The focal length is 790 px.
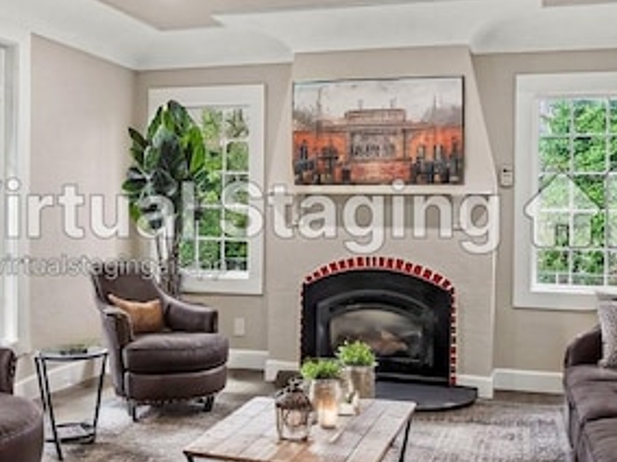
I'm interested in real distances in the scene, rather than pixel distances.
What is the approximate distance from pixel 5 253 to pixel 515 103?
3.75 m

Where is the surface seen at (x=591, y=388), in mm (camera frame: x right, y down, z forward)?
(1337, 746, 3746)

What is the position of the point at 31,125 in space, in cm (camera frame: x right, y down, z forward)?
(-189, -72, 531)

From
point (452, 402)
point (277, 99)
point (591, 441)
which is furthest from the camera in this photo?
point (277, 99)

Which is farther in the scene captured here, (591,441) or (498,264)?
(498,264)

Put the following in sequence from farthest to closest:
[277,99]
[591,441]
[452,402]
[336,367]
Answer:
[277,99] → [452,402] → [336,367] → [591,441]

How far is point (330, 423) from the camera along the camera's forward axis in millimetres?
3419

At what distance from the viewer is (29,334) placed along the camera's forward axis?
5241mm

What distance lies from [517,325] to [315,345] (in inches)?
59.9

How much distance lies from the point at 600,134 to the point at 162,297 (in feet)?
11.1

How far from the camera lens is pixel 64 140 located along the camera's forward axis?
569cm

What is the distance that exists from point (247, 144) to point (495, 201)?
6.78 feet

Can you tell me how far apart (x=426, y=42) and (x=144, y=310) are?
2.77m

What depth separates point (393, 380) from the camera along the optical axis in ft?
19.1

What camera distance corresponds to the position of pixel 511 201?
585 centimetres

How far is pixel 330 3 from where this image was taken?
16.7 ft

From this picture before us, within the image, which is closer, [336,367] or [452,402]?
[336,367]

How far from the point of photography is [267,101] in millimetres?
6392

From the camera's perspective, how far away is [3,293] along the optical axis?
5.19 metres

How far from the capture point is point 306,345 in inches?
239

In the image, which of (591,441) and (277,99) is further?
(277,99)

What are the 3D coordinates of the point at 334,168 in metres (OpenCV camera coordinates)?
(0.19, -0.47, 5.90)

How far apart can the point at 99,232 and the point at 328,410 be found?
3.33 meters
